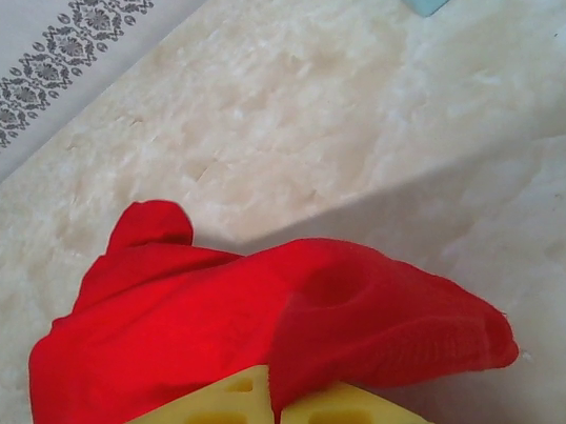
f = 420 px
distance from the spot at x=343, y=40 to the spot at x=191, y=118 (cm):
19
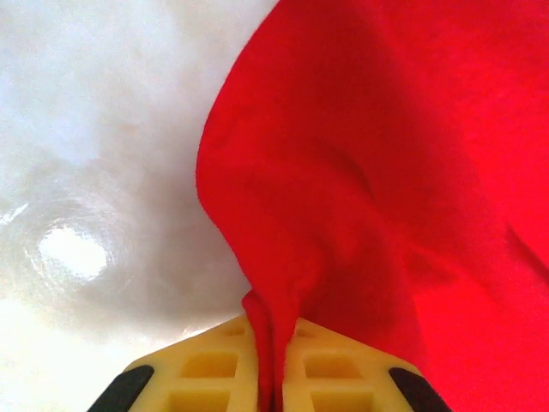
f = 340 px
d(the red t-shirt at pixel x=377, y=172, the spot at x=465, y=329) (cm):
7
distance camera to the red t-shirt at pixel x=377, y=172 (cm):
10
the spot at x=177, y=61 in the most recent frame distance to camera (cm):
8
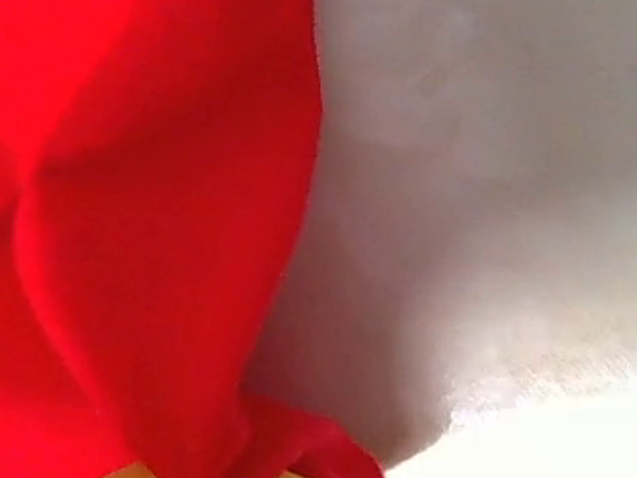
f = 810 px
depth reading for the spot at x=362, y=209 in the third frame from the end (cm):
30
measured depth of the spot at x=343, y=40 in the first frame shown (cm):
37
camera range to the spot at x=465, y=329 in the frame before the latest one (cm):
11
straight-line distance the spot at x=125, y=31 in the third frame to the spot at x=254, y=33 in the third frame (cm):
2
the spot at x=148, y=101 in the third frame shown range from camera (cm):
14
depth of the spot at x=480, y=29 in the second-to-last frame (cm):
9
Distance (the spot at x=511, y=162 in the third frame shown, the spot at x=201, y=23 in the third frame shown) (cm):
6
